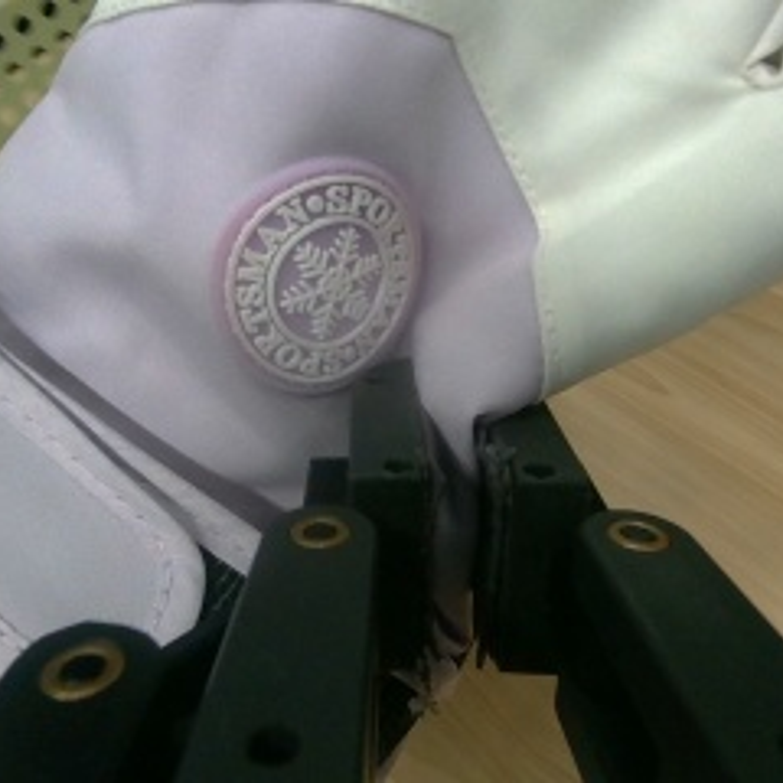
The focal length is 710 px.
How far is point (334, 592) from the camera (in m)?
0.064
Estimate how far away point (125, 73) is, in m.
0.082
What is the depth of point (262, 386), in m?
0.097
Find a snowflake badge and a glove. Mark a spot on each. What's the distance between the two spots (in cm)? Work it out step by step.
Snowflake badge: at (318, 256), depth ≈ 8.9 cm
Glove: at (314, 187), depth ≈ 8.4 cm
Offset across the image ≈ 0.7 cm
Depth offset = 8.9 − 8.4 = 0.5 cm
Distance = √(offset across the image² + depth offset²) = √(0.7² + 0.5²) = 0.9 cm
